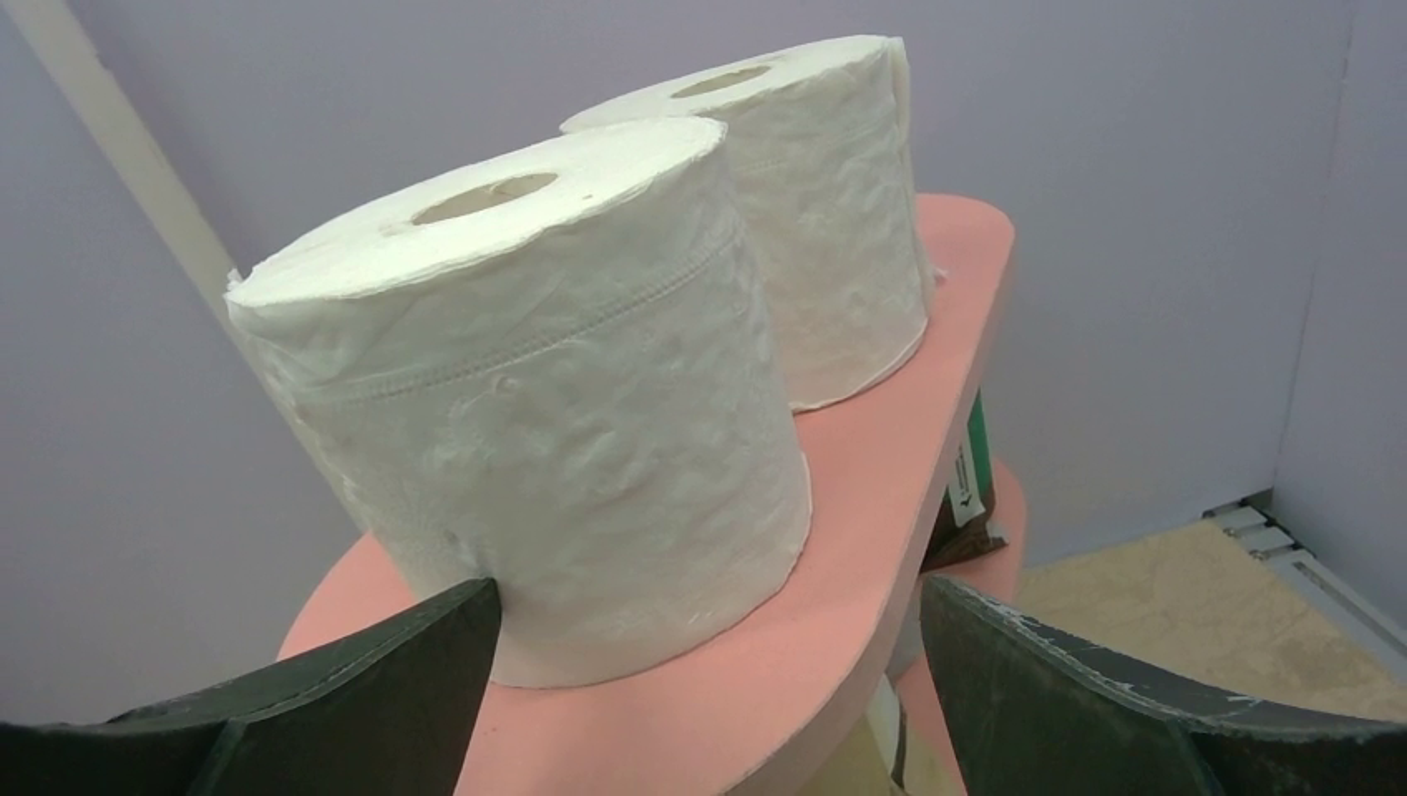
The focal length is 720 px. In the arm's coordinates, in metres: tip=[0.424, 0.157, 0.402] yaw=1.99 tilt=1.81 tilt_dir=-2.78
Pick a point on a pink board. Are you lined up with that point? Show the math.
Pink board: at (730, 720)
Going straight down, the gripper lands at: (704, 584)
Gap right in the picture ≈ -0.002 m
Gap up in the picture ≈ -0.014 m
Picture right, in the arm's axes = (cos(yaw), sin(yaw)) = (cos(1.99), sin(1.99)) = (-0.407, 0.913)
Picture up, in the arm's axes = (-sin(yaw), cos(yaw)) = (-0.913, -0.407)
Move = gap right × picture right + gap up × picture up = -0.002 × (-0.407, 0.913) + (-0.014) × (-0.913, -0.407) = (0.014, 0.004) m
Target = tip + move = (0.424, 0.157) + (0.014, 0.004) = (0.438, 0.161) m
Distance to move = √(0.014² + 0.004²) = 0.015 m
Lined up (within 0.02 m)? 0.015 < 0.02, so yes
